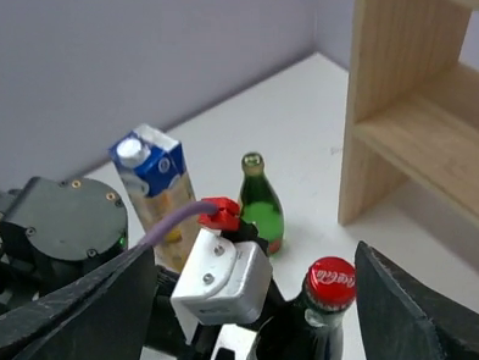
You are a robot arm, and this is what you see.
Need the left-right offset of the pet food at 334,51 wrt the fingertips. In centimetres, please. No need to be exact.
I'd need a view that shows the pet food, and this one doesn't.
